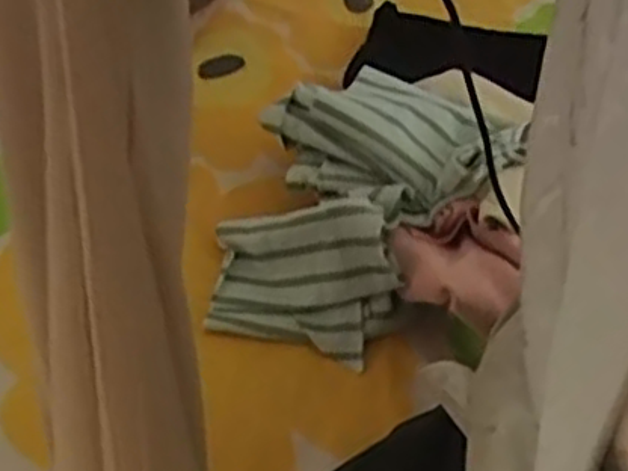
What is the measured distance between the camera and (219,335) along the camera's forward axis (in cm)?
68.6

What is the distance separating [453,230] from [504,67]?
0.256m

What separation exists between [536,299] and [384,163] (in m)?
0.399

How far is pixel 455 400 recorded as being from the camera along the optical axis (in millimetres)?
433

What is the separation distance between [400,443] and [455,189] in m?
0.244

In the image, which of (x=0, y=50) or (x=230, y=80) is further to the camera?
(x=230, y=80)

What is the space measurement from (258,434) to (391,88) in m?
0.328

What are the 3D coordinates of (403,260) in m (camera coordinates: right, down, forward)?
(0.068, 0.019, 0.679)

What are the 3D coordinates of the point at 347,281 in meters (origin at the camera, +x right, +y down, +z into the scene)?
(0.027, 0.036, 0.698)

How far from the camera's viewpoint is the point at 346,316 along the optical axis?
70.4cm

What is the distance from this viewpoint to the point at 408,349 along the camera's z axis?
0.695m

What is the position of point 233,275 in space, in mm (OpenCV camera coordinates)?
(-64, 32, 736)

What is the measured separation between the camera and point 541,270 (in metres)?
0.343

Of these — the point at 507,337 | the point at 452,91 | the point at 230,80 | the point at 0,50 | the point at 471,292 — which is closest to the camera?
the point at 0,50

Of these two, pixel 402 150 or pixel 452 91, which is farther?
pixel 452 91

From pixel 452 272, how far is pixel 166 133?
262 mm

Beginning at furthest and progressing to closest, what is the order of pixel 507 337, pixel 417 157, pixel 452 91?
pixel 452 91, pixel 417 157, pixel 507 337

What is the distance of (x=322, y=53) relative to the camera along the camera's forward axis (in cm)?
96.5

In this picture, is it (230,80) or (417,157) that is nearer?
(417,157)

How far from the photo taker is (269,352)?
0.682 metres

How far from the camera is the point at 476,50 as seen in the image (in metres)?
0.893

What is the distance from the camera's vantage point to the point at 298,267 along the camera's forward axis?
0.712 m

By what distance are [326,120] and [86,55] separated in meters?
0.384
